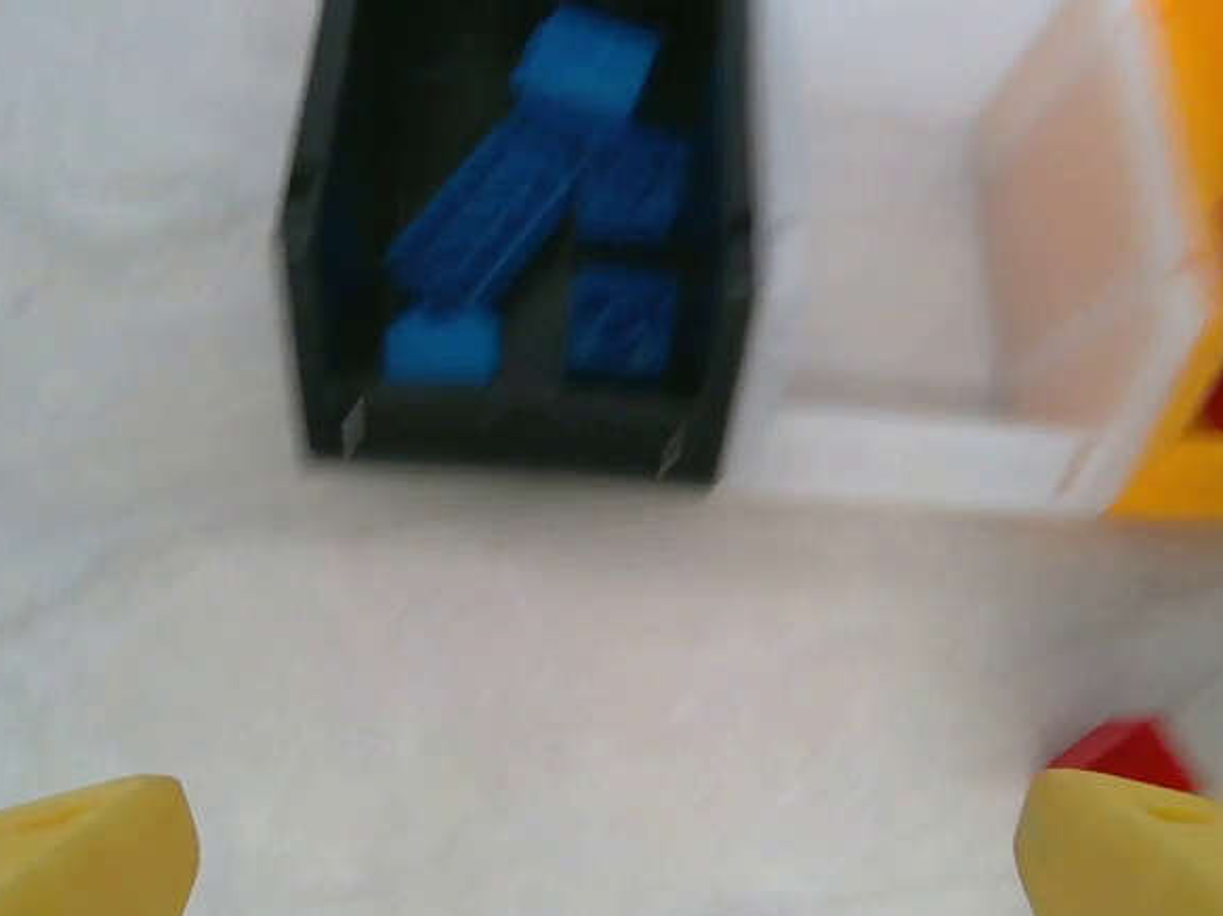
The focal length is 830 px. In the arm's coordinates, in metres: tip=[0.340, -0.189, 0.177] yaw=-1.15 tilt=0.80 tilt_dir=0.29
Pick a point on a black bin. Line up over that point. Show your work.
Black bin: at (410, 74)
Going straight down, the gripper lands at: (530, 804)
Error right in the picture ~ -0.046 m
Error up in the picture ~ 0.234 m
Picture right, in the arm's axes = (cos(yaw), sin(yaw)) = (cos(-1.15), sin(-1.15)) = (0.408, -0.913)
Picture up, in the arm's axes = (-sin(yaw), cos(yaw)) = (0.913, 0.408)
Move = error right * picture right + error up * picture up = -0.046 * (0.408, -0.913) + 0.234 * (0.913, 0.408) = (0.195, 0.137) m
New position = tip + move = (0.340, -0.189) + (0.195, 0.137) = (0.535, -0.052) m
Length of the move = sqrt(0.195**2 + 0.137**2) = 0.238 m
Lined up already (within 0.02 m)? 0.238 >= 0.02, so no
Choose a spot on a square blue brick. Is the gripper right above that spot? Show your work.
Square blue brick: at (631, 194)
Going straight down, the gripper lands at: (530, 804)
Error right in the picture ~ 0.028 m
Error up in the picture ~ 0.190 m
Picture right, in the arm's axes = (cos(yaw), sin(yaw)) = (cos(-1.15), sin(-1.15)) = (0.408, -0.913)
Picture up, in the arm's axes = (-sin(yaw), cos(yaw)) = (0.913, 0.408)
Move = error right * picture right + error up * picture up = 0.028 * (0.408, -0.913) + 0.190 * (0.913, 0.408) = (0.185, 0.052) m
New position = tip + move = (0.340, -0.189) + (0.185, 0.052) = (0.525, -0.137) m
Length of the move = sqrt(0.185**2 + 0.052**2) = 0.192 m
Lined up (within 0.02 m)? 0.192 >= 0.02, so no
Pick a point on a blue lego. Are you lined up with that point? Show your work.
Blue lego: at (620, 330)
Going straight down, the gripper lands at: (530, 804)
Error right in the picture ~ 0.024 m
Error up in the picture ~ 0.140 m
Picture right, in the arm's axes = (cos(yaw), sin(yaw)) = (cos(-1.15), sin(-1.15)) = (0.408, -0.913)
Picture up, in the arm's axes = (-sin(yaw), cos(yaw)) = (0.913, 0.408)
Move = error right * picture right + error up * picture up = 0.024 * (0.408, -0.913) + 0.140 * (0.913, 0.408) = (0.138, 0.035) m
New position = tip + move = (0.340, -0.189) + (0.138, 0.035) = (0.478, -0.154) m
Length of the move = sqrt(0.138**2 + 0.035**2) = 0.142 m
Lined up (within 0.02 m)? 0.142 >= 0.02, so no
